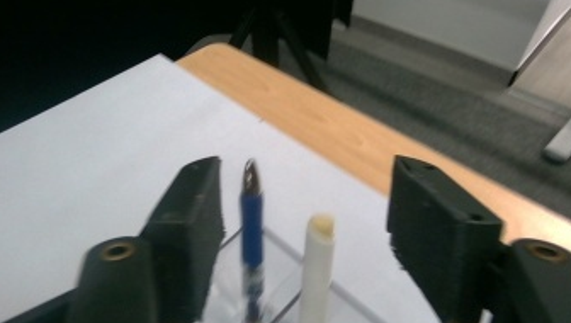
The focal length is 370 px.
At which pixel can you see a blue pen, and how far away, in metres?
(250, 242), 0.182 metres

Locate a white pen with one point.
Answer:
[316,289]

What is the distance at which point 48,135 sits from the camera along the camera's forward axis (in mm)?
392

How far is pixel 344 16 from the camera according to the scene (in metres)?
1.840

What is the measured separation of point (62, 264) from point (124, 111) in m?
0.191

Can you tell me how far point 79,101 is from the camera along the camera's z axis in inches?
17.05

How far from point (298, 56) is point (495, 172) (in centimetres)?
79.0

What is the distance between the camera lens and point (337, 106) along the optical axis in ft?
1.468

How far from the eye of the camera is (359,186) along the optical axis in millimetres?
339

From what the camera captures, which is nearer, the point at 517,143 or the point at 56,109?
the point at 56,109

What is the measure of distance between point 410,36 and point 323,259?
1722 millimetres

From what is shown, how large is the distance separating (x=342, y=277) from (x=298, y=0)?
126.6 cm

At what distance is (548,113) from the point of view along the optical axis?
1.389 metres

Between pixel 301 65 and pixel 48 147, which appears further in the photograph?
pixel 301 65

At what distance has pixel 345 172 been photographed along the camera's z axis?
350 millimetres

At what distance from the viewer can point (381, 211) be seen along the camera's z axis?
0.319 m

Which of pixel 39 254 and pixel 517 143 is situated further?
pixel 517 143

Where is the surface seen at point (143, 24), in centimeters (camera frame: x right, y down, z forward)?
(-38.9, -37.5, 99.9)

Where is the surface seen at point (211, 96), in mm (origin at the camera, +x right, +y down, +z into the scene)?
(-87, -77, 433)
